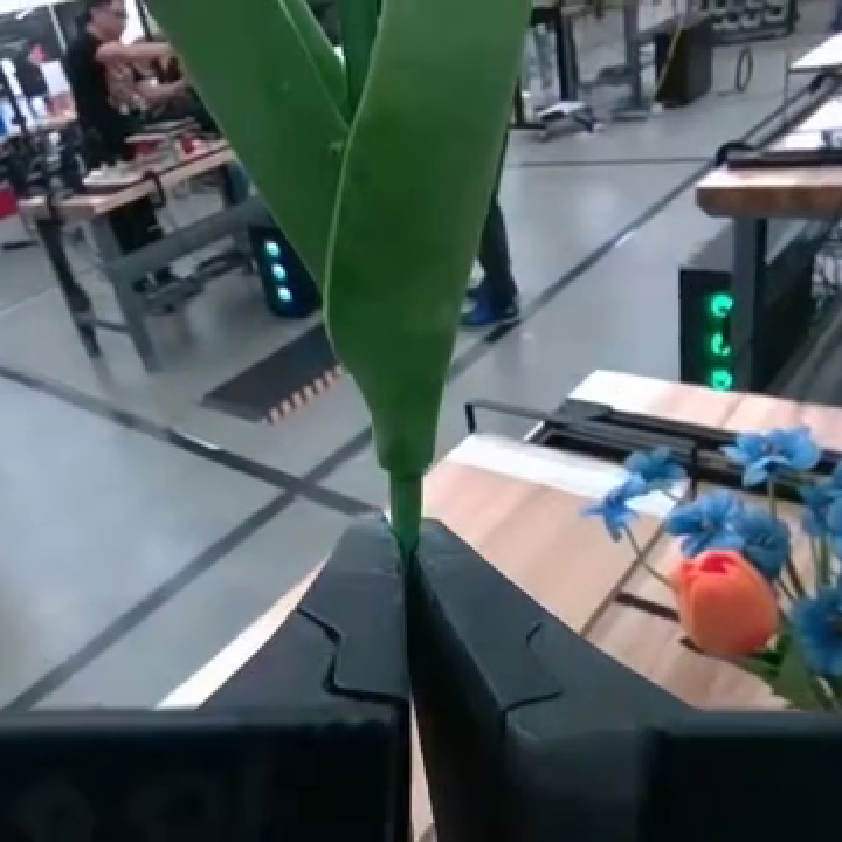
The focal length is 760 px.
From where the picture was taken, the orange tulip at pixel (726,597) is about 0.280 m away.
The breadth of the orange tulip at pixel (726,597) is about 0.035 m.
